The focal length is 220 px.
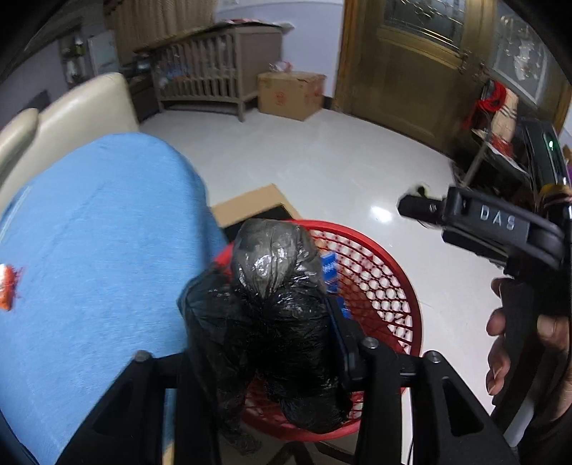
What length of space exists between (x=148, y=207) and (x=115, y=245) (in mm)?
59

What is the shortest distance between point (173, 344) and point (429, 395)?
0.532 ft

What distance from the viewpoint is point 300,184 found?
115.7cm

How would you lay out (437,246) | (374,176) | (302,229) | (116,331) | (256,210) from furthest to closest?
(374,176), (437,246), (256,210), (116,331), (302,229)

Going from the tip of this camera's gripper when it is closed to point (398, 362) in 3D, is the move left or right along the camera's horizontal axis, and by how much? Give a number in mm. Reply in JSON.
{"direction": "right", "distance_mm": 44}

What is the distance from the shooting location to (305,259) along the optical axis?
10.8 cm

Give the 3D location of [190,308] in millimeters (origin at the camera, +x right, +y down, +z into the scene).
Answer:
(-38, 25, 80)

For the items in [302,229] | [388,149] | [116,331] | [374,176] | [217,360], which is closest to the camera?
[217,360]

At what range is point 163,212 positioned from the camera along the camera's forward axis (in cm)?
21.1

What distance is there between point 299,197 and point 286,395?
3.497 ft

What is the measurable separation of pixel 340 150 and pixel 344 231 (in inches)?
51.93

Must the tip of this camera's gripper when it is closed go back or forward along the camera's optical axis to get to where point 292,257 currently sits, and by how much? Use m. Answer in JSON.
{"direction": "back", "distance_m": 0.026}

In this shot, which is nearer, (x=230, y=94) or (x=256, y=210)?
(x=256, y=210)

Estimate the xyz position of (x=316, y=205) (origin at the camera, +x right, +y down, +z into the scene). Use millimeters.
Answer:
(158, -196, 1067)

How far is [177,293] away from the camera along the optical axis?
0.533 feet

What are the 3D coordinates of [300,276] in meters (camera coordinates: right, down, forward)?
(0.007, 0.015, 0.103)

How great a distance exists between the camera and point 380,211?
1057mm

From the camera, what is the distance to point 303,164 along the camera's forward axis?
49.87 inches

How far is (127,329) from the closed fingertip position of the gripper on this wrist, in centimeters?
13.8

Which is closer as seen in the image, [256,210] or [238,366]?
[238,366]

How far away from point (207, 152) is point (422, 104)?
1.849 m

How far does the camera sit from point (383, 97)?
150.9 centimetres

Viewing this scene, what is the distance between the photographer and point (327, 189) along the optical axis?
1.137m

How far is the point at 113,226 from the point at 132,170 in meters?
0.117

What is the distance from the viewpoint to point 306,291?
9.9 cm

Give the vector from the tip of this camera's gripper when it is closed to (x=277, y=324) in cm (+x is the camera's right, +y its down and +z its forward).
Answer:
(-0.3, -0.1, -4.2)

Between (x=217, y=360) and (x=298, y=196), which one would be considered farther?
(x=298, y=196)
